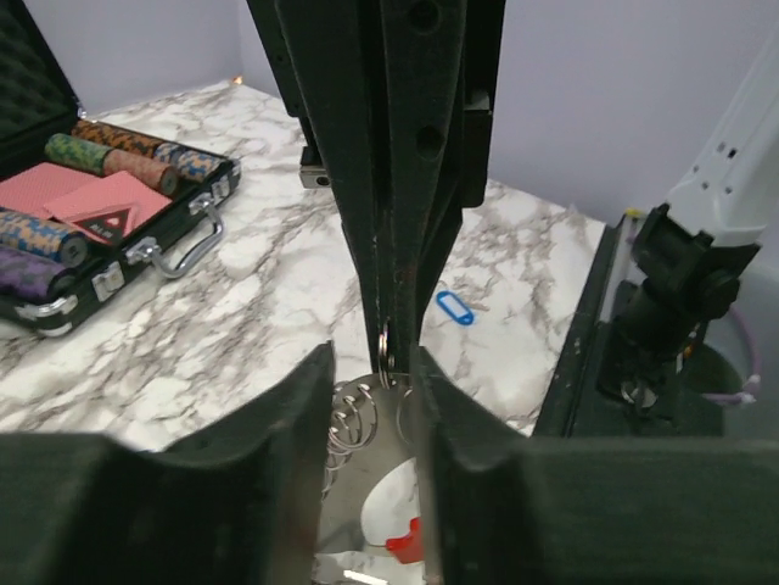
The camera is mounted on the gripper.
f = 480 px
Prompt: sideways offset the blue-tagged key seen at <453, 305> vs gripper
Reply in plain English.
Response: That's 6.9 cm to the right.

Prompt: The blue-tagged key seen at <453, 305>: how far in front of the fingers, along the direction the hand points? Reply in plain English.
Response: Estimated 23.0 cm.

